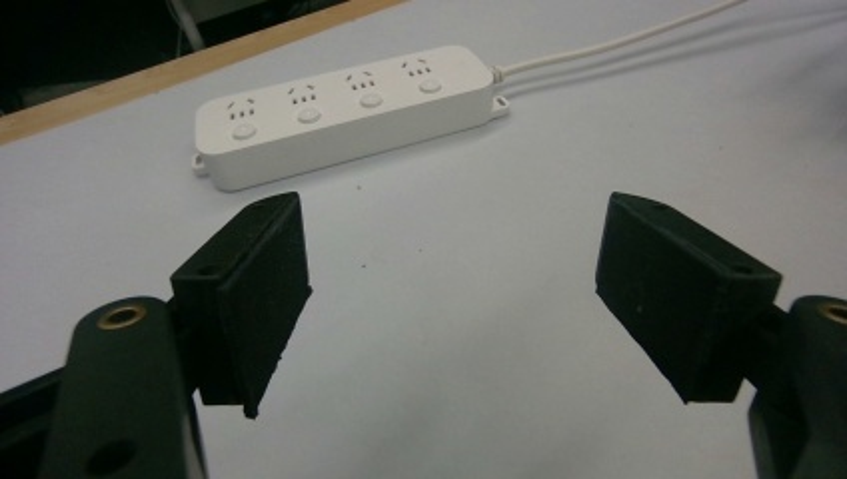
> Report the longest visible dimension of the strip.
It comes to about 19.7 cm.
